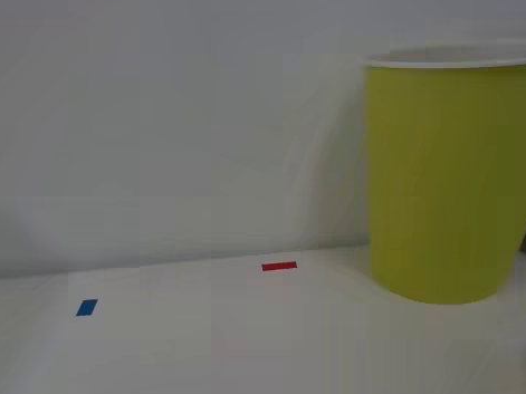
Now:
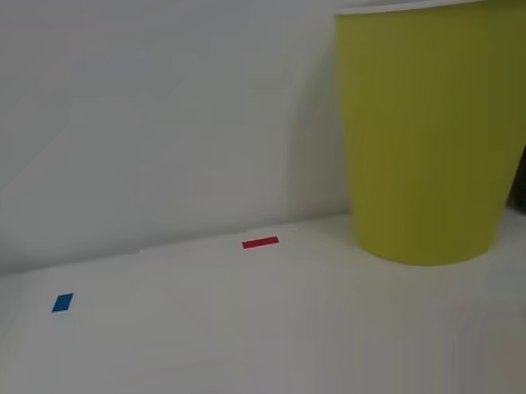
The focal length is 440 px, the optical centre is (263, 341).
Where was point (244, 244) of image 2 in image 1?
[263, 267]
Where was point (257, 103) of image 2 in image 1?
[287, 136]
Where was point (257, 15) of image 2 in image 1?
[294, 56]
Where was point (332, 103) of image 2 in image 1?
[358, 141]
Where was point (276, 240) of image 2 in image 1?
[294, 265]
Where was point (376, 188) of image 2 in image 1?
[393, 226]
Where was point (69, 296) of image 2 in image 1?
[94, 302]
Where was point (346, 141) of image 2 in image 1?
[368, 179]
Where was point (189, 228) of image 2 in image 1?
[212, 247]
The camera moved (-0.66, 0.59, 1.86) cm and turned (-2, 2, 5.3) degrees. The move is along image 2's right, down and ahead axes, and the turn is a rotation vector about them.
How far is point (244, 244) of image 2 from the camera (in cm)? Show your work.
Match in image 1: (263, 267)
Lens distortion: small
Corrected for the turn = (263, 267) rotated by (2, -2, -5.3) degrees = (240, 252)
Parallax in y = 252 - 244 = 8 px, too small to triangulate
Depth ≈ 56.8 cm
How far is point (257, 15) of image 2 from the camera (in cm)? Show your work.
Match in image 1: (294, 56)
Lens distortion: small
Corrected for the turn = (294, 56) rotated by (2, -2, -5.3) degrees = (251, 33)
Parallax in y = 33 - 15 = 18 px
Pixels from centre = 33 - 341 = -308 px
Depth = (focal length · move down - pixels from centre · move ahead) / parallax = (440 · 0.59 - (-308) · 1.86) / 18 = (259.6 - (-572.88)) / 18 = 832.48 / 18 = 46.2 cm
